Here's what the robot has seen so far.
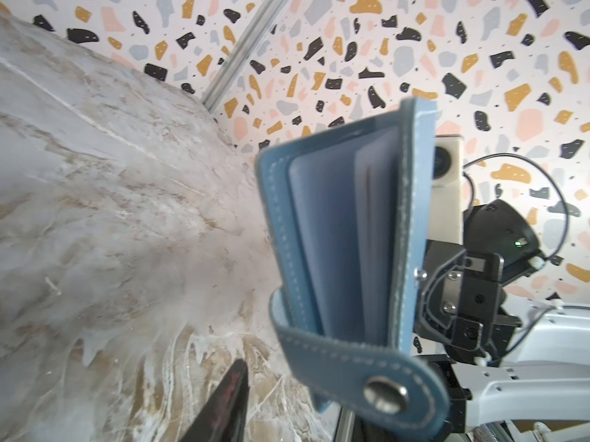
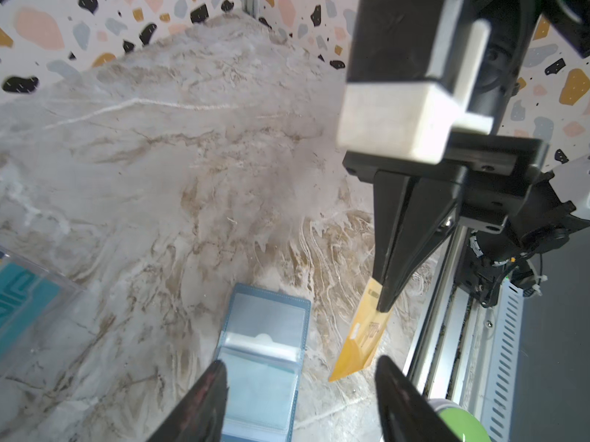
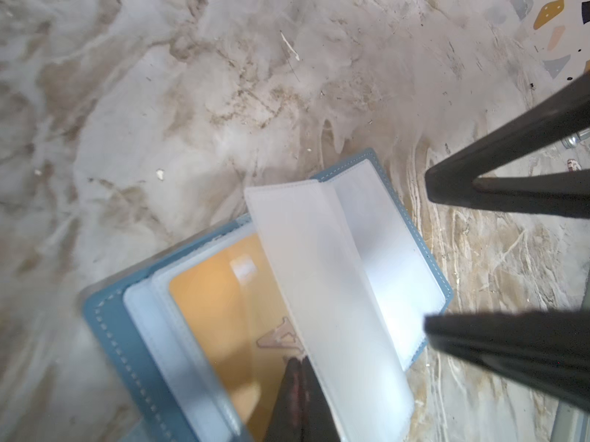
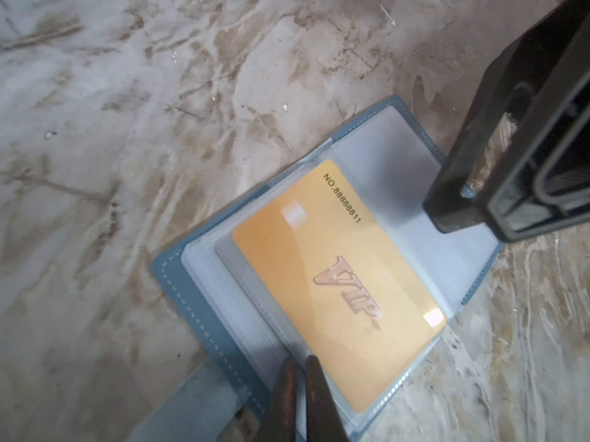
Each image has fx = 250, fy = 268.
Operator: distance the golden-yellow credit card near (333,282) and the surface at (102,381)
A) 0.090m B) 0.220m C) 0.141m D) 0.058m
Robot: A) 0.090m
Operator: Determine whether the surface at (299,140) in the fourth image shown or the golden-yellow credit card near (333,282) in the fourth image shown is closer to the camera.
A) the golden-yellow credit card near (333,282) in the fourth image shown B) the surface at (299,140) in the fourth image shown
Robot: A) the golden-yellow credit card near (333,282) in the fourth image shown
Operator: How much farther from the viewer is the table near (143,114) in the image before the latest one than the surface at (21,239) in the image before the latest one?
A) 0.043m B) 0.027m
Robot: B) 0.027m
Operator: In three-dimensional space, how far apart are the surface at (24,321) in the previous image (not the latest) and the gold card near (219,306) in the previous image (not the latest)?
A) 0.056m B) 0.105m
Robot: A) 0.056m
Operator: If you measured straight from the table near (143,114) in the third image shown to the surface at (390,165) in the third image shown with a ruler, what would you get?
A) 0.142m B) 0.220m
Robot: A) 0.142m
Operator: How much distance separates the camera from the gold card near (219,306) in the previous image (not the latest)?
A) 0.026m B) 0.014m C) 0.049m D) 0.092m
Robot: D) 0.092m
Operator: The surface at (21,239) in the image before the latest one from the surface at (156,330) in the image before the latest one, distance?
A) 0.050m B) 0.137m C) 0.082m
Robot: A) 0.050m
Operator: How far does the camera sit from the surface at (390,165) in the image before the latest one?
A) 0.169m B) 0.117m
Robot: A) 0.169m
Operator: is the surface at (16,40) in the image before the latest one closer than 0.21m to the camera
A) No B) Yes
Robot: B) Yes
